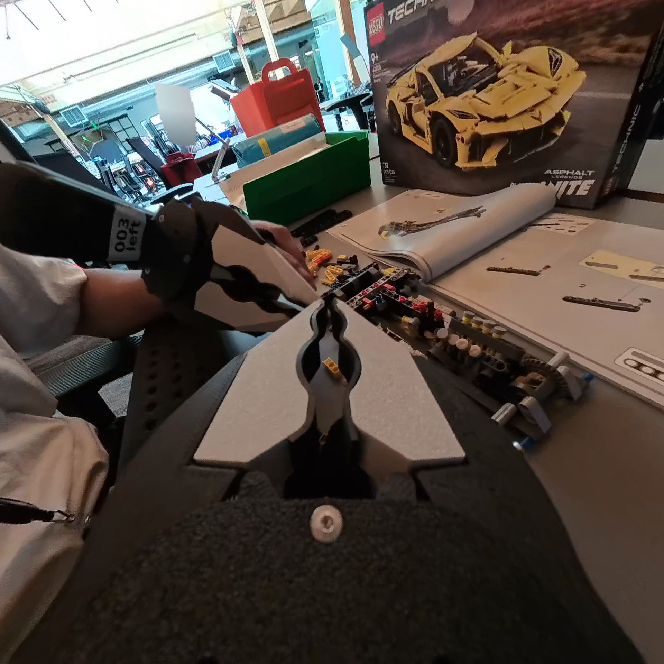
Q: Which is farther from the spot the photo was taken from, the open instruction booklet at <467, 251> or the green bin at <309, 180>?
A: green bin
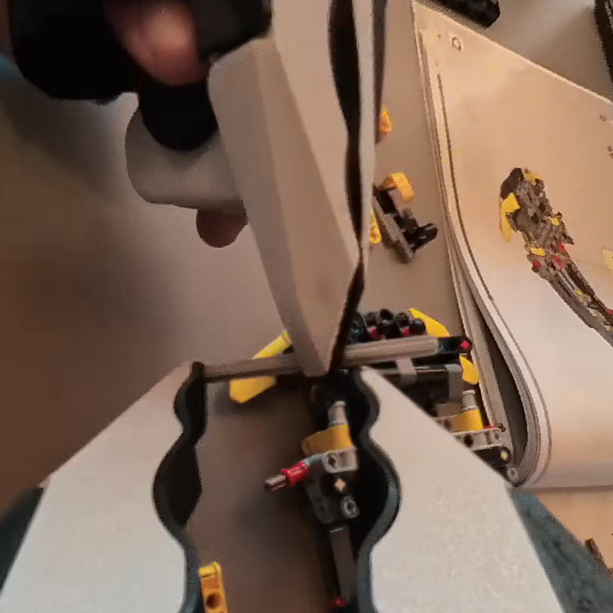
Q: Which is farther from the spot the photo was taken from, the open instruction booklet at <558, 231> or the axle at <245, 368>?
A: open instruction booklet
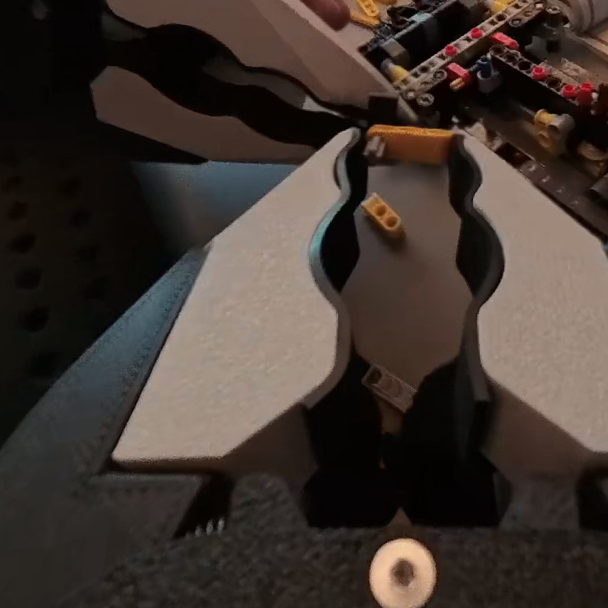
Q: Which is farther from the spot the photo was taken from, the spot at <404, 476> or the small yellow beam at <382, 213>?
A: small yellow beam at <382, 213>
